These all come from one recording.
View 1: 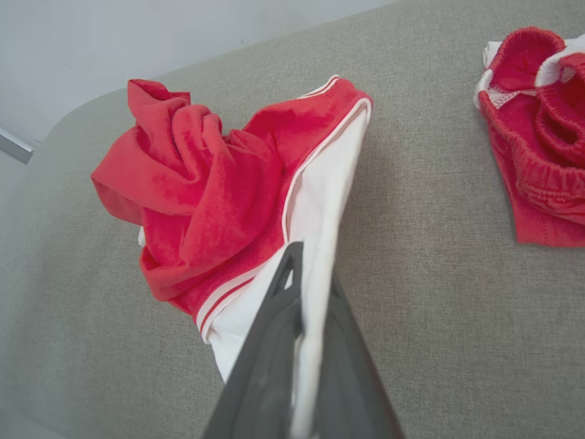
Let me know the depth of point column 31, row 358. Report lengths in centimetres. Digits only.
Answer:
30.3
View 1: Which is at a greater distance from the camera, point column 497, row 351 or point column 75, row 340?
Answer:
point column 75, row 340
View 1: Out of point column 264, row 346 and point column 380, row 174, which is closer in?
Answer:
point column 264, row 346
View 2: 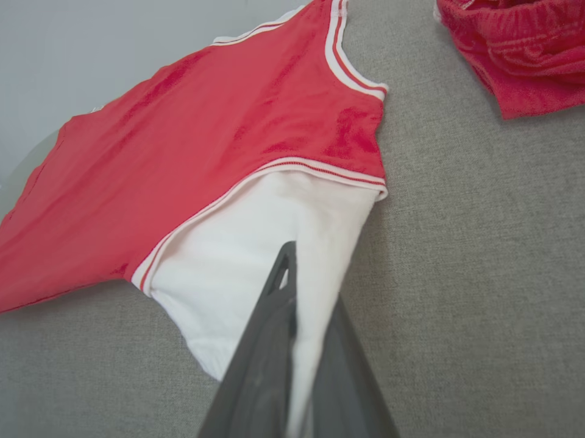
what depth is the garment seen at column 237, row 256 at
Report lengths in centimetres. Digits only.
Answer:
14.6
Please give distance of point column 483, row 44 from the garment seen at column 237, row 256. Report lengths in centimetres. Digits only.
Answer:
16.9
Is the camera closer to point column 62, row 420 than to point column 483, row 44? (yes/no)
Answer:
No.
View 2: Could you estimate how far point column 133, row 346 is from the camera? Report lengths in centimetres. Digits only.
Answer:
18.8
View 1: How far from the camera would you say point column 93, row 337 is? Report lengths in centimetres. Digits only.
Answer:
26.9
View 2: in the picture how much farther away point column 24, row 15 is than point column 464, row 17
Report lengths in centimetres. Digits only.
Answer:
40.2
